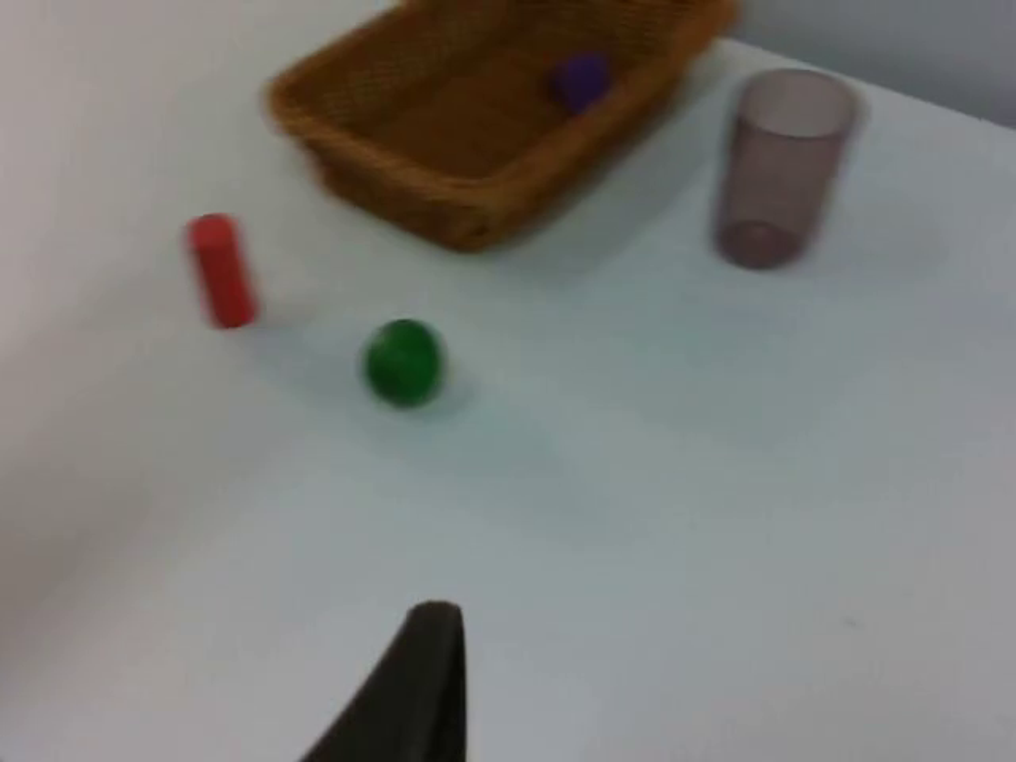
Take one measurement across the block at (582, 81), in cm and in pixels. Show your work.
True span ≈ 4.3 cm
Edges: (552, 96), (608, 69)
Span in pixels = sqrt((608 - 552)^2 + (96 - 69)^2) = 62 px
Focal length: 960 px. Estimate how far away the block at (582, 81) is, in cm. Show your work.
Depth = focal length * true span / span in pixels = 960 * 4.3 / 62 = 66.6 cm
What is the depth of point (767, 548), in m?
0.457
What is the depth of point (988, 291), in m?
0.570
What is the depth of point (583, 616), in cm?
43.5
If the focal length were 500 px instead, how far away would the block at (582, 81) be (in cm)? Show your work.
Depth = focal length * true span / span in pixels = 500 * 4.3 / 62 = 34.7 cm
